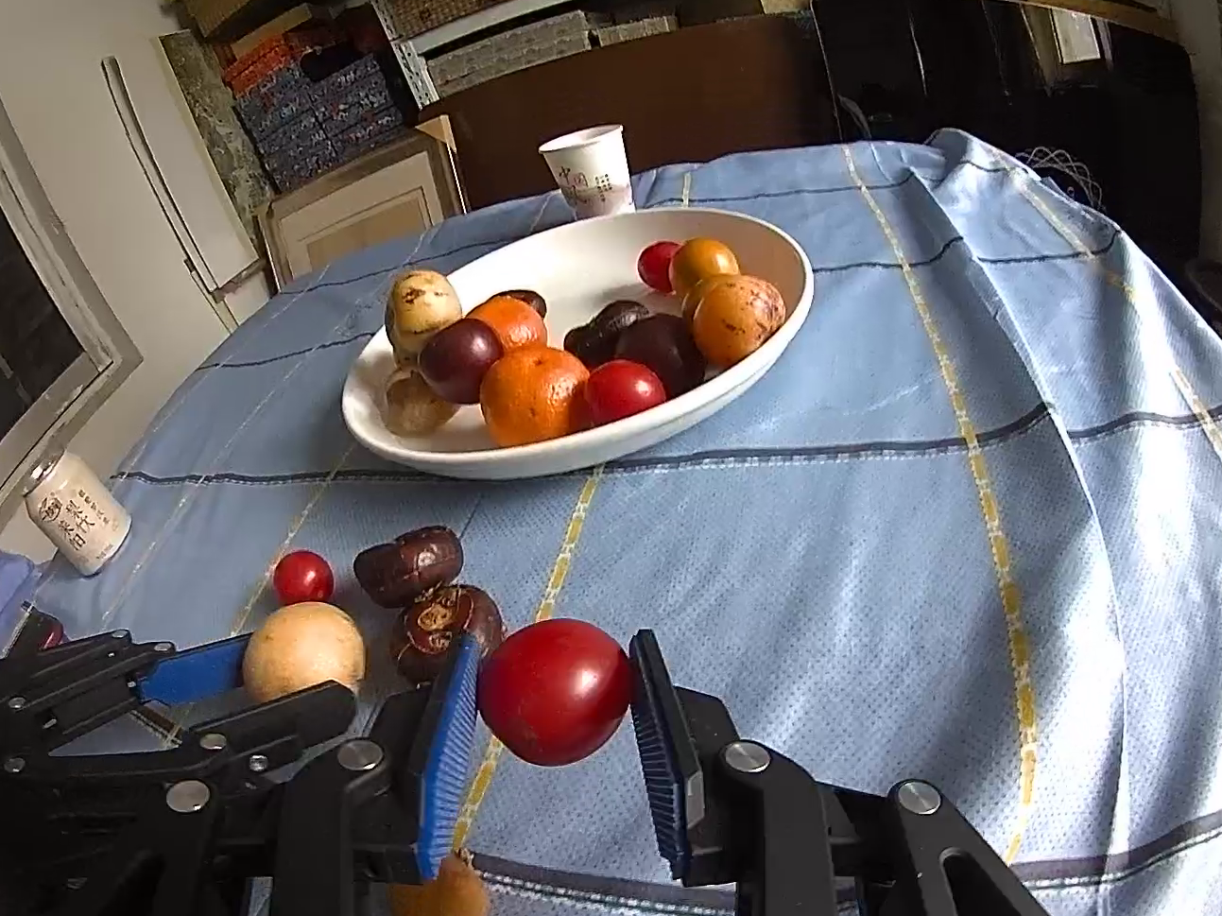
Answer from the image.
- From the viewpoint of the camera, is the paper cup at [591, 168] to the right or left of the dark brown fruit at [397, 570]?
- Right
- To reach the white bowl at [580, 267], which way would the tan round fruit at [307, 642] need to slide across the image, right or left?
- Right
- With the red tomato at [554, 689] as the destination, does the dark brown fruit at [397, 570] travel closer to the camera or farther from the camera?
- Closer
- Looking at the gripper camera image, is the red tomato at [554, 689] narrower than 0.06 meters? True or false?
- True
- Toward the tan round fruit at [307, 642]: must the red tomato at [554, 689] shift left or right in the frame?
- Left
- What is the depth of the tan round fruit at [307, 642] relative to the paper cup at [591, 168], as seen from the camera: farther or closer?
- Closer
